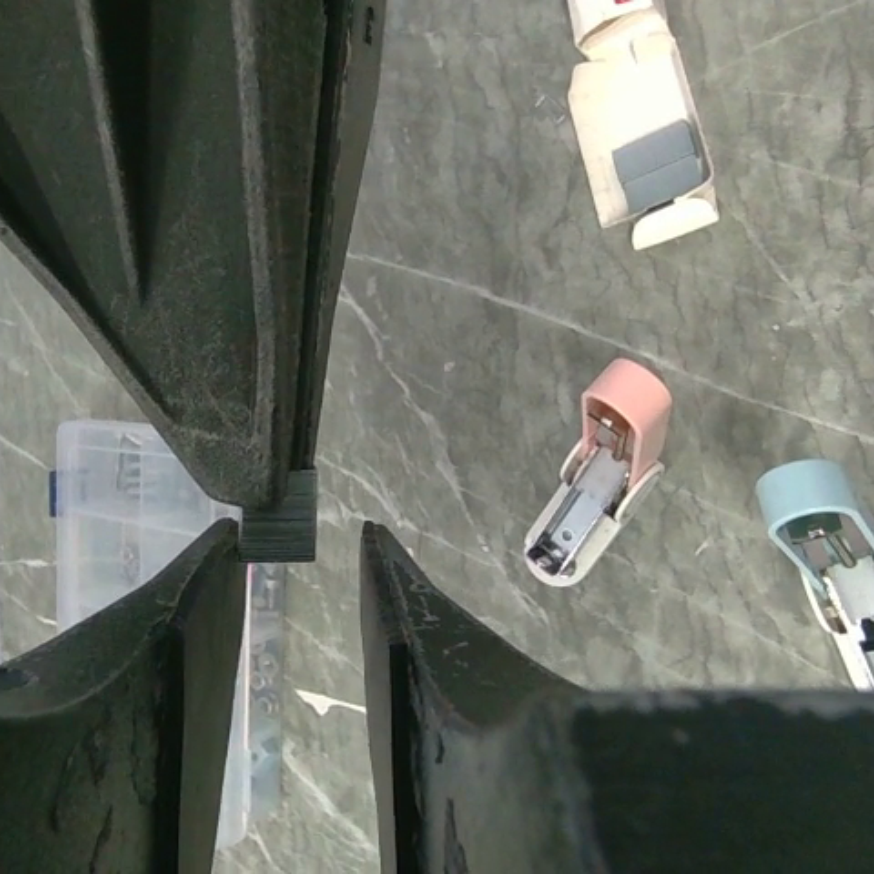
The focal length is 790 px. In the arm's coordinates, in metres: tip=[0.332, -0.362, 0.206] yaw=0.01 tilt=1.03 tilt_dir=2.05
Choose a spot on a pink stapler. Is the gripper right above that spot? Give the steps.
Pink stapler: pixel (610, 468)
Where the gripper would land: (601, 487)
Gap right in the image ≈ 0.003 m
Gap up in the image ≈ 0.007 m
Image right, in the arm's axes = (cos(yaw), sin(yaw)) = (cos(0.01), sin(0.01)) = (1.000, 0.010)
Image up, in the arm's axes = (-sin(yaw), cos(yaw)) = (-0.010, 1.000)
Move = gap right × image right + gap up × image up = 0.003 × (1.000, 0.010) + 0.007 × (-0.010, 1.000) = (0.003, 0.007) m
Target = tip + move = (0.332, -0.362) + (0.003, 0.007) = (0.335, -0.355) m
Distance to move = √(0.003² + 0.007²) = 0.008 m
Lined up (within 0.02 m)? 0.008 < 0.02, so yes
